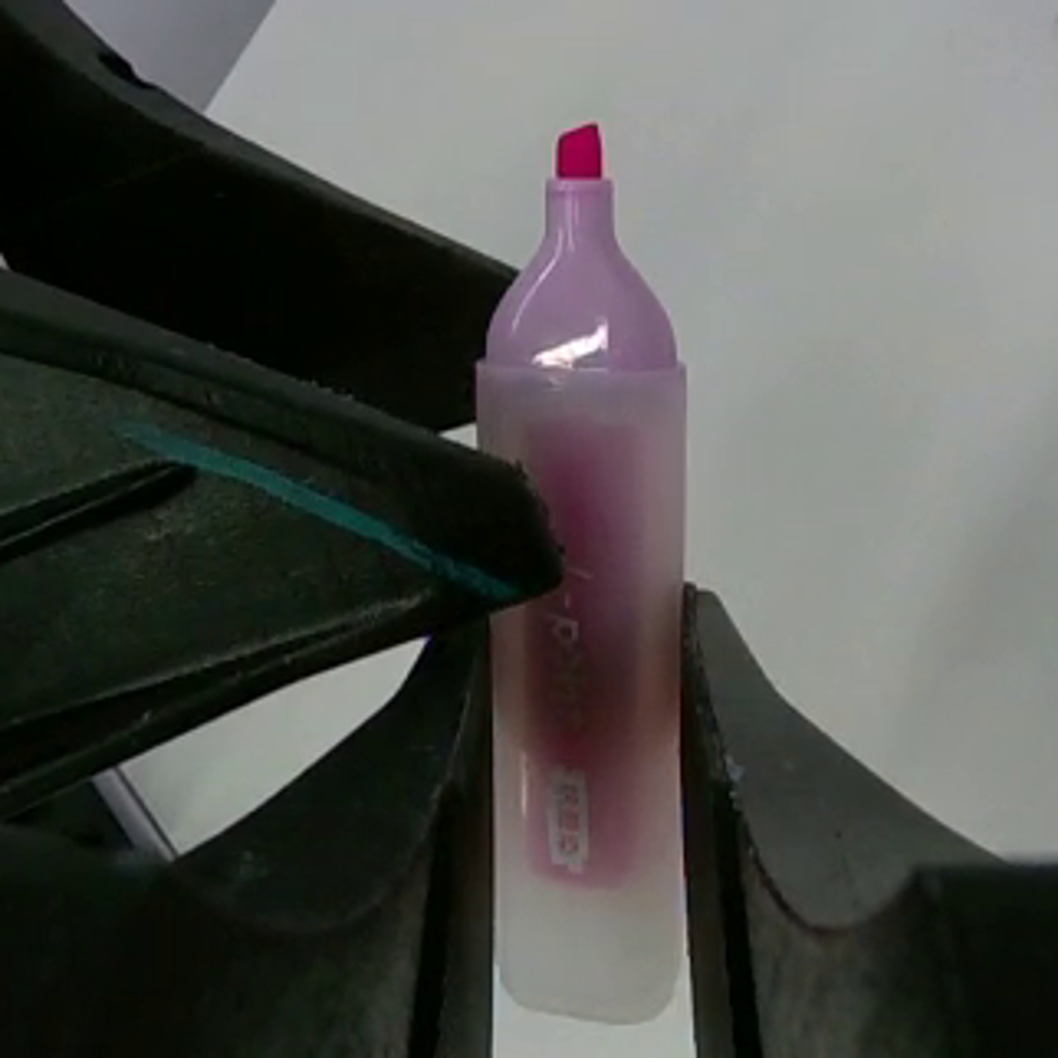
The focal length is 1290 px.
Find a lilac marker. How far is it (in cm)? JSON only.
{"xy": [576, 376], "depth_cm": 13.5}
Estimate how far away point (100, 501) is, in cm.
11.8
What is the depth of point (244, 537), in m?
0.119
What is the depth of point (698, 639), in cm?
12.6
